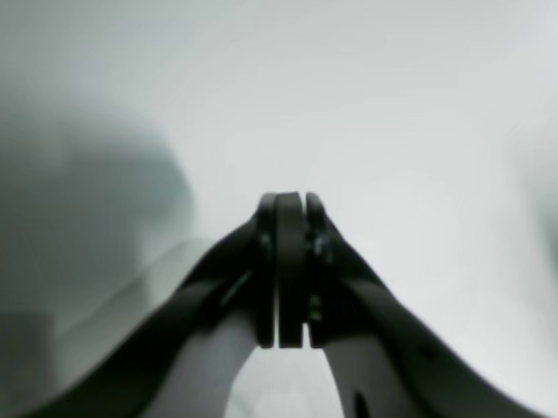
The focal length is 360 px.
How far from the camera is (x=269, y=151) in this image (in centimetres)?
18.5

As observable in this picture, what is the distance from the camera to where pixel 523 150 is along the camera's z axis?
20.0cm

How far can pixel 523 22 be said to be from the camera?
0.214 metres

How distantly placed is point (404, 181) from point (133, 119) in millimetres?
142

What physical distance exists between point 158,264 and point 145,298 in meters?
0.017

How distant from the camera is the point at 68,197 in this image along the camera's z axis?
6.78 inches

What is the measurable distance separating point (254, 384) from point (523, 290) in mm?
147

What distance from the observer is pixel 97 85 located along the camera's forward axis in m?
0.182

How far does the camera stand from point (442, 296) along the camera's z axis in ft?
0.593

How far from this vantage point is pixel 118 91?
18.3 cm

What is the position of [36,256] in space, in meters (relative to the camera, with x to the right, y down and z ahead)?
(-0.110, 0.022, 0.166)

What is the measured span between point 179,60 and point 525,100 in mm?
193

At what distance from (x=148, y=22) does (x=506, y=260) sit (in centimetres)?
22.6

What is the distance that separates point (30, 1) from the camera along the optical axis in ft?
0.611

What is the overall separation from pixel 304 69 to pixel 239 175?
0.068m

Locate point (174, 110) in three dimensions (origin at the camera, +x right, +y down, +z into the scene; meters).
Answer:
(-0.052, -0.049, 0.184)

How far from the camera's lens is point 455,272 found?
0.184 metres

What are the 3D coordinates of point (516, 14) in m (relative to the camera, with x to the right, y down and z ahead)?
(0.142, -0.116, 0.214)
